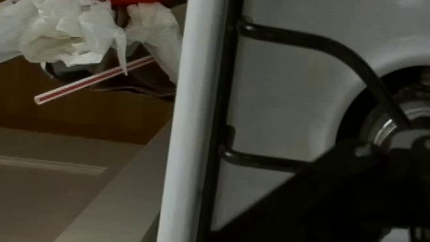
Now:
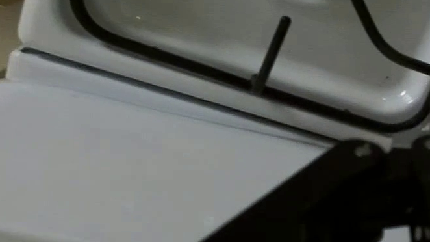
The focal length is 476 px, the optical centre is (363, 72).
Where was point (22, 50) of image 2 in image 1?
out of view
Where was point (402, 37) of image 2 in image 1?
out of view
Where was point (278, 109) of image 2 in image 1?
out of view
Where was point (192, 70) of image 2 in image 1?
out of view
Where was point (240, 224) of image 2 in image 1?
on the gripper
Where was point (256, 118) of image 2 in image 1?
out of view
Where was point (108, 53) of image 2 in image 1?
out of view
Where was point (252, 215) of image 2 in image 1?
on the gripper
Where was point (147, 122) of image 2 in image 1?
out of view
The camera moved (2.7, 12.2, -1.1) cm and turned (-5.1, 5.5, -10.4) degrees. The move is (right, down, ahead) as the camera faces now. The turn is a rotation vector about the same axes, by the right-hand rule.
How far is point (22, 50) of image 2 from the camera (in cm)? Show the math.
Same point in image 1: out of view, so can't triangulate
Depth by eye ≈ 27.6 cm
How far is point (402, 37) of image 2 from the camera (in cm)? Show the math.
Same point in image 1: out of view, so can't triangulate
Depth by eye ≈ 32.7 cm
